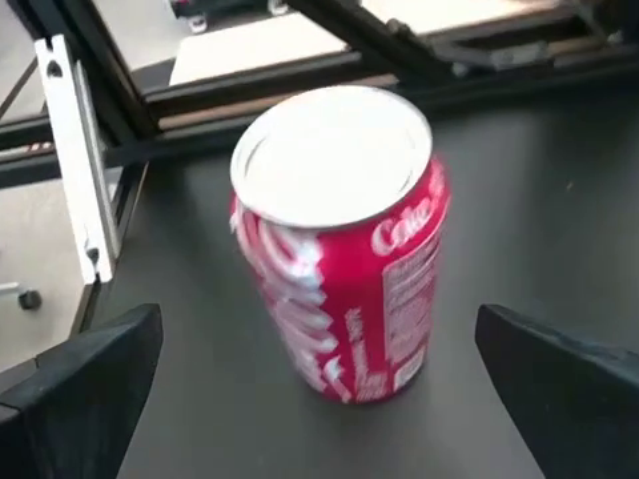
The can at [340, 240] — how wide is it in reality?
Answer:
56mm
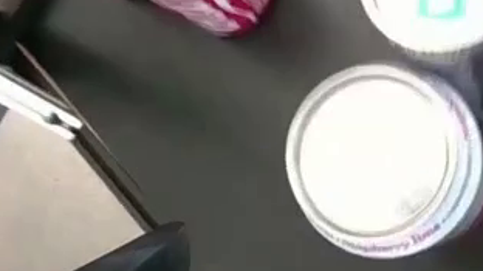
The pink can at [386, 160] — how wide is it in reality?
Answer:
63mm
